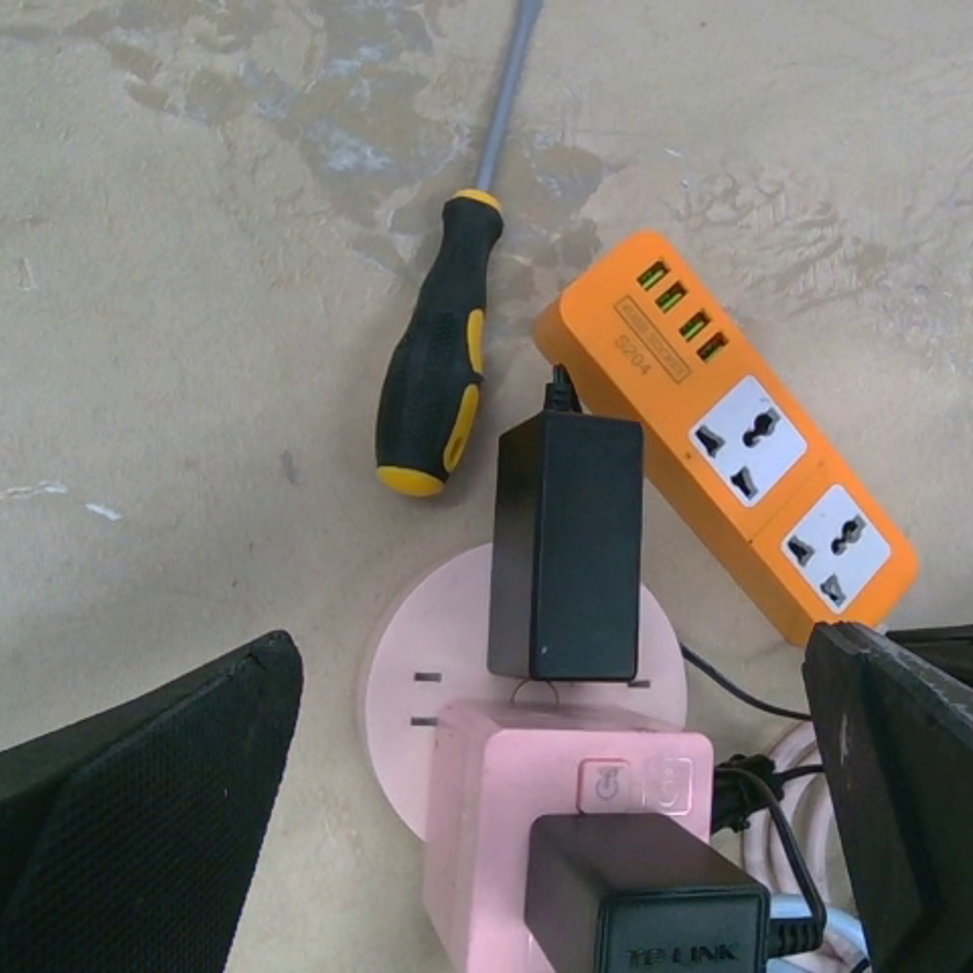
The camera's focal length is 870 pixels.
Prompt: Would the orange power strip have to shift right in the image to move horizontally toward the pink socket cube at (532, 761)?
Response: No.

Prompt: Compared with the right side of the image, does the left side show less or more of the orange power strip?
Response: Less.

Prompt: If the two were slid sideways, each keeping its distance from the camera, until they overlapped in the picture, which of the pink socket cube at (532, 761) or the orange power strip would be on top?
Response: The pink socket cube.

